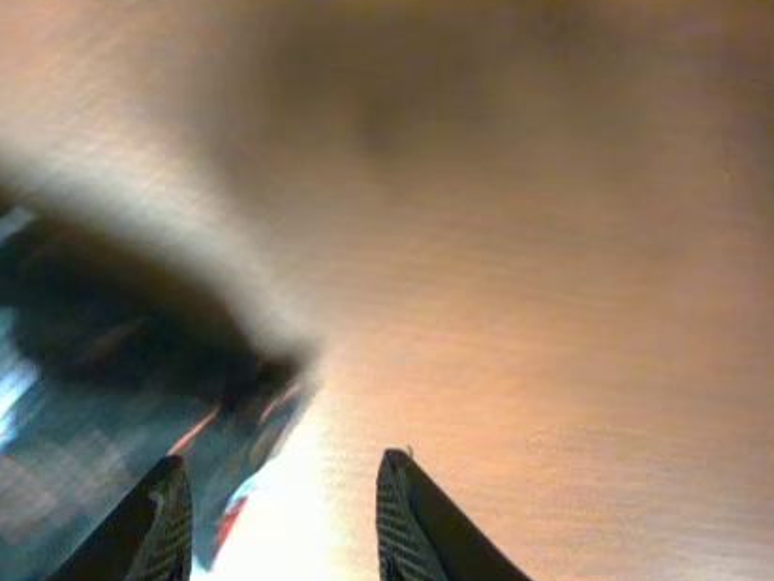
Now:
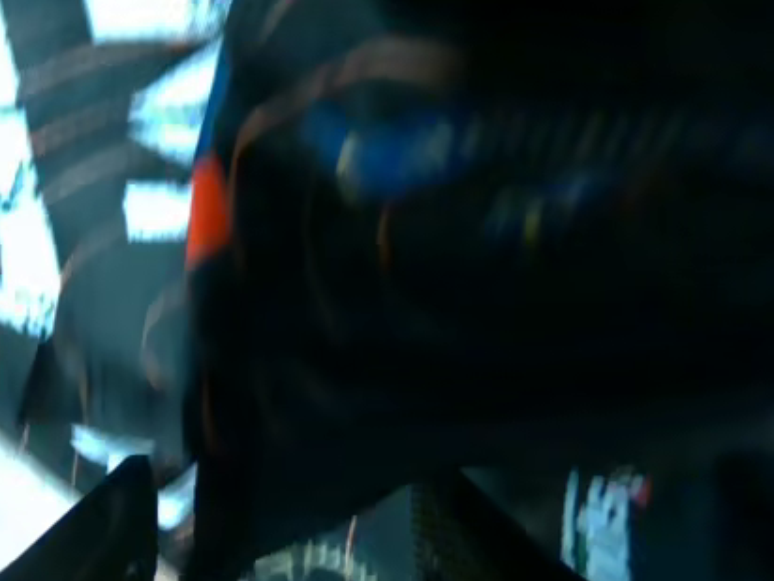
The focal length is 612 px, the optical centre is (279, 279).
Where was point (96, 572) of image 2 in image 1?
on the gripper
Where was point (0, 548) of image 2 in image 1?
out of view
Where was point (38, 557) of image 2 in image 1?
on the gripper
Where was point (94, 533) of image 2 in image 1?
on the gripper
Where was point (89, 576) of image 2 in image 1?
on the gripper
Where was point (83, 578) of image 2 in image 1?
on the gripper
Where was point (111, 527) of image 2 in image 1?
on the gripper
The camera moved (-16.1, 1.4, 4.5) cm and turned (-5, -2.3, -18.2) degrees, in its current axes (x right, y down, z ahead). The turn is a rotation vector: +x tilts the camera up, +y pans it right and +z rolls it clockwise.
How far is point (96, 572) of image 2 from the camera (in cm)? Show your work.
Same point in image 1: it moves with the camera, so can't triangulate
Depth by eye ~ 6.6 cm
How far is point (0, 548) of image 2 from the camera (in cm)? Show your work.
Same point in image 1: out of view, so can't triangulate
Depth by eye ~ 15.5 cm
